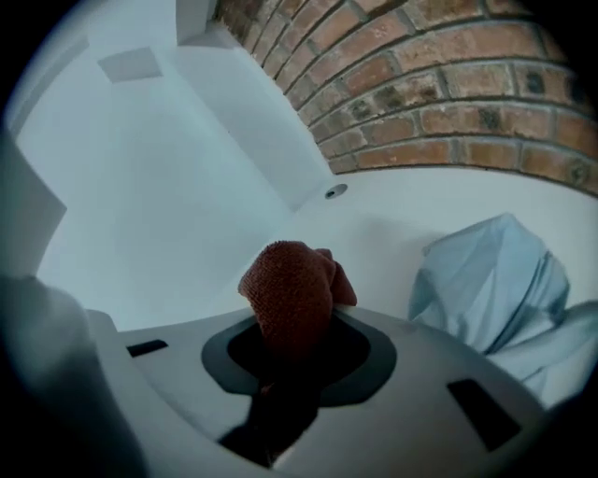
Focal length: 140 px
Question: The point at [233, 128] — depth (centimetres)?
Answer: 31.1 centimeters

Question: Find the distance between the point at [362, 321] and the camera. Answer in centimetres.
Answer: 6.5 centimeters

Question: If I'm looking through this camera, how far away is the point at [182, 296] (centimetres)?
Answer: 34.0 centimeters

